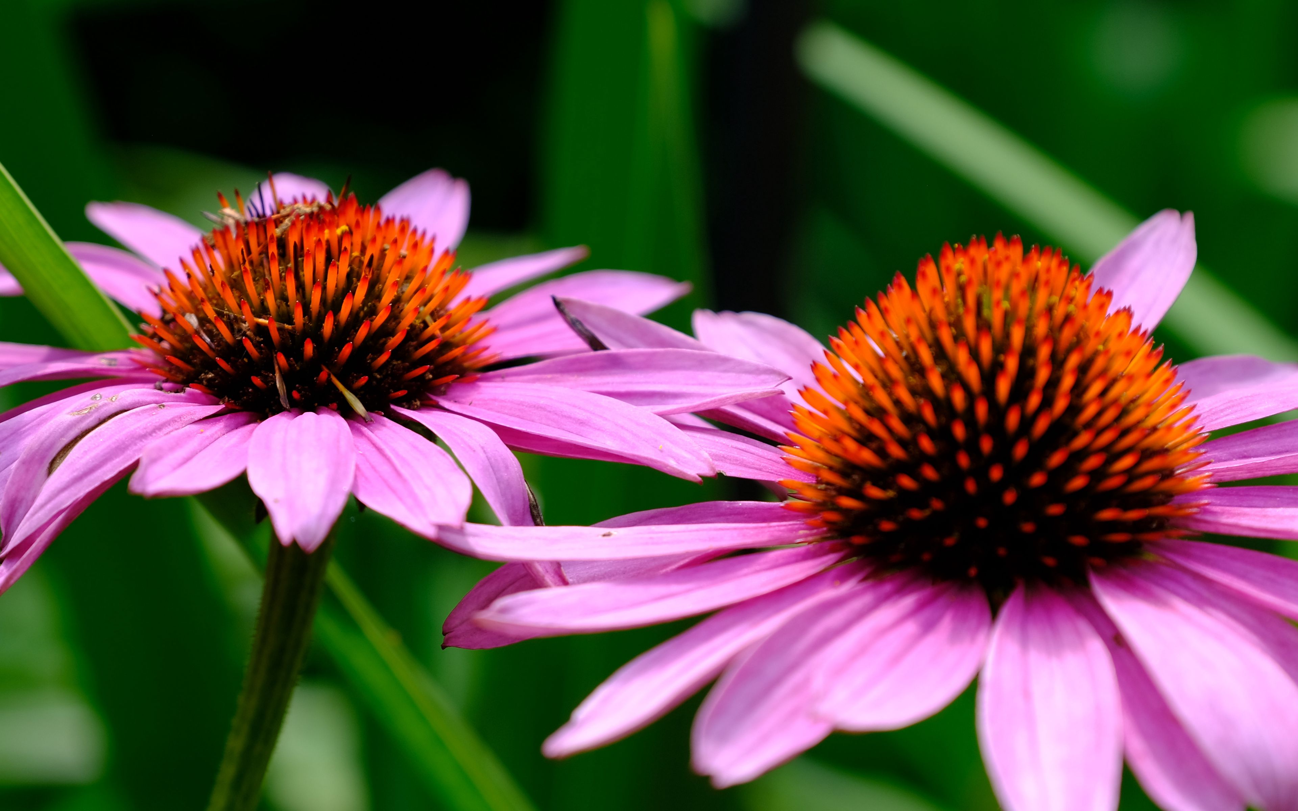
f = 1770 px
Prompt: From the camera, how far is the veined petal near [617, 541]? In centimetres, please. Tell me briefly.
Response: 14.3cm from the camera.

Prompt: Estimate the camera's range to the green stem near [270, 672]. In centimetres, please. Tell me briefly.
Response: Roughly 15.2cm from the viewpoint.

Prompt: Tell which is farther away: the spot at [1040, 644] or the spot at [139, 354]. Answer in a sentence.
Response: The spot at [139, 354] is farther.

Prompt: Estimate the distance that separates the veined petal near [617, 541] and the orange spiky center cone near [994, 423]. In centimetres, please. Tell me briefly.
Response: About 3.6cm.

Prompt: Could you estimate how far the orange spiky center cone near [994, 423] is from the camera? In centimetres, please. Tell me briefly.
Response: Around 15.5cm.

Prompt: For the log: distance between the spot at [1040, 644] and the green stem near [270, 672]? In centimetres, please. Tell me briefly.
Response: ~6.5cm

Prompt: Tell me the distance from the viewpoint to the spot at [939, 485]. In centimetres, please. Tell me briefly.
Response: Looks like 15.3cm.

